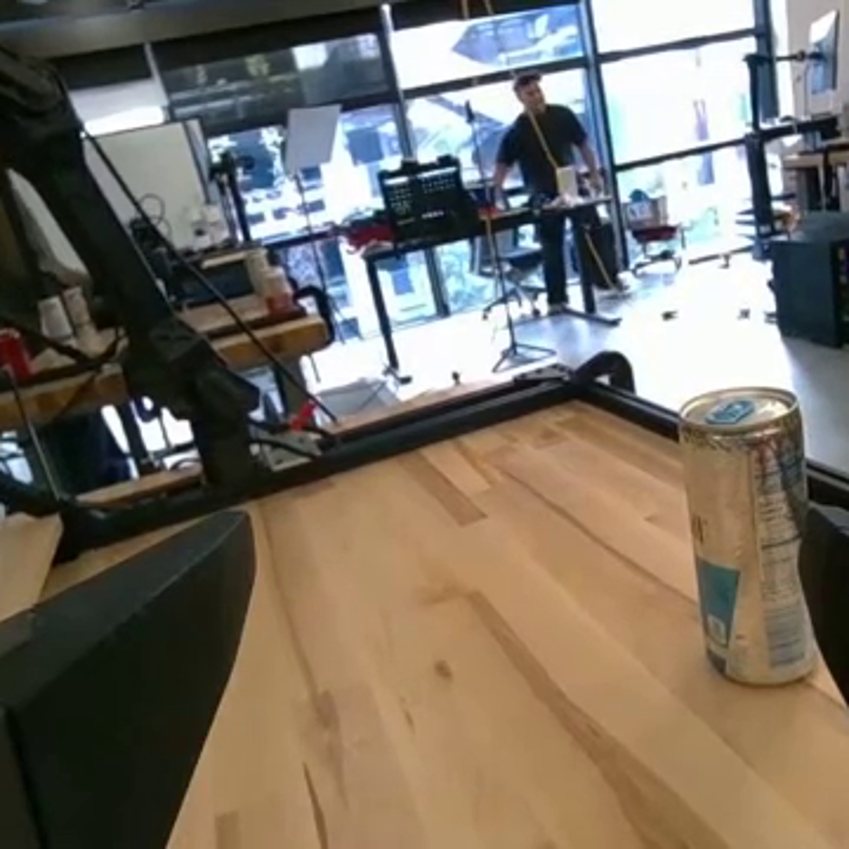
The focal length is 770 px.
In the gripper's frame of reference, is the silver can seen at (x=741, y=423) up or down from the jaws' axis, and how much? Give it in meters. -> down: 0.057 meters
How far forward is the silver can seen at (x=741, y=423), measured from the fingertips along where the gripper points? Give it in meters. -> about 0.209 meters
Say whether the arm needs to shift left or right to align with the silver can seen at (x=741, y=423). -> right
